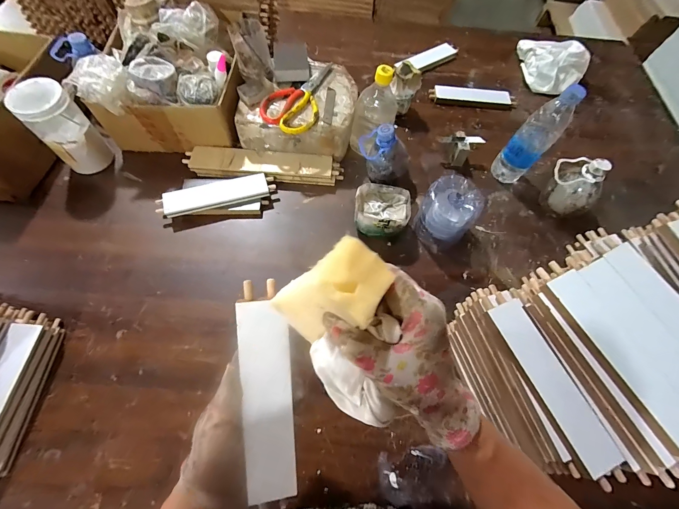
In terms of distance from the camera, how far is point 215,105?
55.0cm

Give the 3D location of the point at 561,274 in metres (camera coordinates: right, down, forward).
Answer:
(0.266, 0.024, 0.361)

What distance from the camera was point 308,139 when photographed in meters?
0.597

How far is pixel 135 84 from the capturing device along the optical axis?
51.4 centimetres

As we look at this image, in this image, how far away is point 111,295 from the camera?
0.513m

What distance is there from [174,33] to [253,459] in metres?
0.765

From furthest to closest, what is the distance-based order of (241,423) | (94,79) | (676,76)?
(676,76), (94,79), (241,423)

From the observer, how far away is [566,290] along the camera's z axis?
351 millimetres

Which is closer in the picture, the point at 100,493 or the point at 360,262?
the point at 360,262

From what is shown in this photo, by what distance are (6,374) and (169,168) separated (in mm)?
409

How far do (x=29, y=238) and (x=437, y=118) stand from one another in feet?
2.873

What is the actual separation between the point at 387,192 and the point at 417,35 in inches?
24.05

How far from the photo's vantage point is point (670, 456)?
0.289 metres

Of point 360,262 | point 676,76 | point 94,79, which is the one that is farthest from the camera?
point 676,76

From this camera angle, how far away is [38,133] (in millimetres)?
533

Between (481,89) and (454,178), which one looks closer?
(454,178)

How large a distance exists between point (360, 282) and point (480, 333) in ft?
0.986

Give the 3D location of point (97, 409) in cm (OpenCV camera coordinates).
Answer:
(-35.3, 22.6, 44.0)

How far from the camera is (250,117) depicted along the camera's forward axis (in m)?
0.572

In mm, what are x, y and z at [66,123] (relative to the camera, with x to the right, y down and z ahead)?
(-507, -242, 559)

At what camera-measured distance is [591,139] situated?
762mm

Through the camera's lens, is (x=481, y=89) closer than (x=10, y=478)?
No

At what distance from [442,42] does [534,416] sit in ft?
3.060
